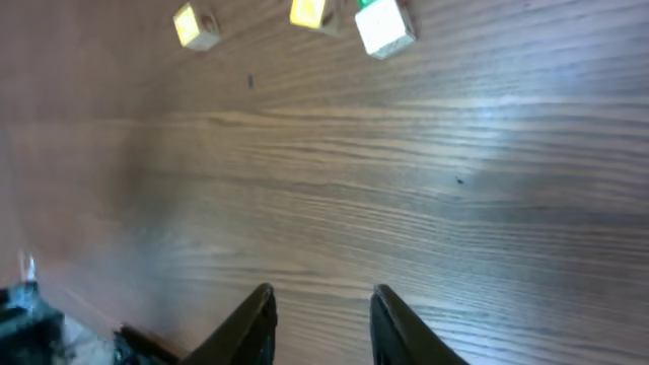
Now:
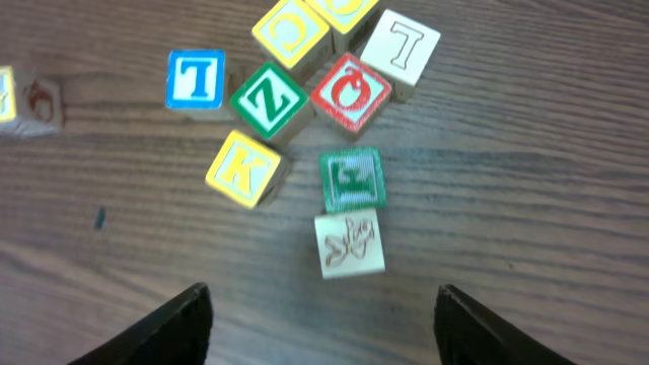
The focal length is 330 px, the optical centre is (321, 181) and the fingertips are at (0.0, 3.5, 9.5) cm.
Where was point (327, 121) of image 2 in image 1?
out of view
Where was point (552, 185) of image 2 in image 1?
out of view
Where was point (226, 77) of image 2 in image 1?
out of view
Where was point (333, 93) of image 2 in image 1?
out of view
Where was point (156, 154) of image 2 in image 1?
[269, 30]
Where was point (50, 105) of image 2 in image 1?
[212, 24]
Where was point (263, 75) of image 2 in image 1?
out of view
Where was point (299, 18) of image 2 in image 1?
out of view
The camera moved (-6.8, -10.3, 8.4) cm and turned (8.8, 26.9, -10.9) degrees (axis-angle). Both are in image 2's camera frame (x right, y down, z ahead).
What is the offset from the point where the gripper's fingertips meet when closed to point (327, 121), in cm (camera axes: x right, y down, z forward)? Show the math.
Same point in image 1: out of view, so can't triangulate
Depth by eye ≈ 18.0 cm
Right of the camera = (x - centre x) · depth / focal length = (327 - 321) · 18.0 / 330 = 0.3 cm
Down from the camera = (y - centre y) · depth / focal length = (121 - 181) · 18.0 / 330 = -3.3 cm
From the fingertips = (right, down, depth) - fingertips = (0.3, -3.3, 18.0) - (0.0, 3.5, 9.5) = (0.3, -6.8, 8.5) cm
Between the fingers? no
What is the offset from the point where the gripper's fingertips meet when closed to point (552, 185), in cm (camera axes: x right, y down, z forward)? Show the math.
Same point in image 1: out of view, so can't triangulate
Depth by eye ≈ 17.7 cm
Right of the camera = (x - centre x) · depth / focal length = (552 - 321) · 17.7 / 330 = 12.4 cm
Down from the camera = (y - centre y) · depth / focal length = (185 - 181) · 17.7 / 330 = 0.2 cm
From the fingertips = (right, down, depth) - fingertips = (12.4, 0.2, 17.7) - (0.0, 3.5, 9.5) = (12.4, -3.3, 8.2) cm
Between the fingers? no
